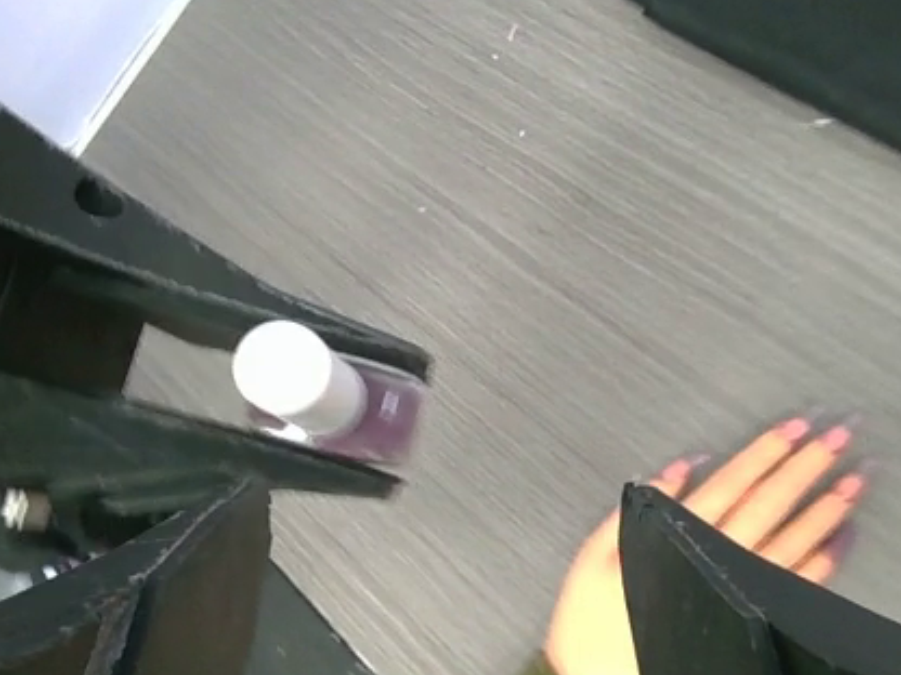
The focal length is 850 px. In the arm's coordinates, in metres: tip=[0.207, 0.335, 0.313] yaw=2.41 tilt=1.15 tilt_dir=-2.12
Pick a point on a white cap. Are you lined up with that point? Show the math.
White cap: at (289, 373)
Spot straight below the gripper: (678, 571)
Error right in the image ≈ -0.019 m
Error up in the image ≈ 0.019 m
Image right, in the arm's axes = (cos(yaw), sin(yaw)) = (cos(2.41), sin(2.41)) = (-0.744, 0.668)
Image up, in the arm's axes = (-sin(yaw), cos(yaw)) = (-0.668, -0.744)
Move = error right · image right + error up · image up = -0.019 · (-0.744, 0.668) + 0.019 · (-0.668, -0.744) = (0.001, -0.027) m
Goal = tip + move = (0.207, 0.335) + (0.001, -0.027) = (0.208, 0.308) m
Distance to move = √(0.001² + (-0.027)²) = 0.027 m
Lined up (within 0.02 m)? 0.027 ≥ 0.02, so no
